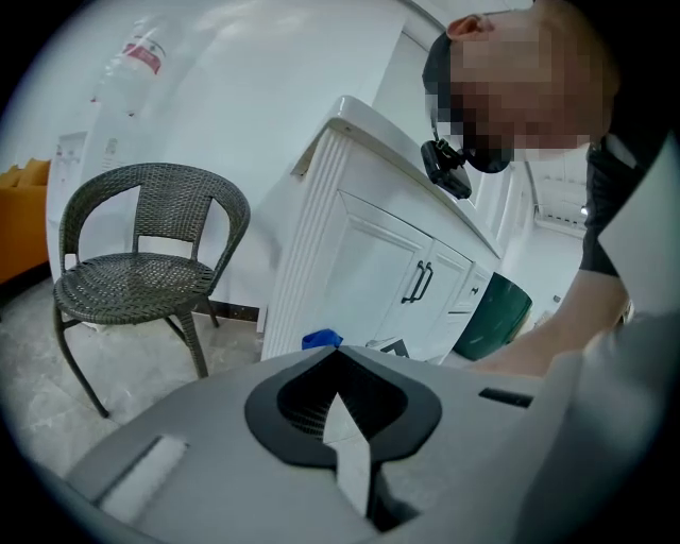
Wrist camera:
Q: I'd like to know which is nearer the camera: the spot at (323, 218) or the spot at (351, 351).
A: The spot at (351, 351).
Q: What's the z-distance of the spot at (415, 239) from the camera?
A: 14.1 in.
Q: what depth is the white cabinet near (361, 265) at
A: 12.8 in.
Q: Tell me the distance from the viewpoint to the cabinet doors near (387, 271).
A: 14.2 in.
Q: How far off is the spot at (401, 372) from whoever took this picture?
A: 2.7 in.
Q: depth check: the spot at (476, 339) vs the spot at (426, 204), which is farther
A: The spot at (476, 339).
Q: For this image, determine the depth of the spot at (326, 332).
A: 13.7 in.
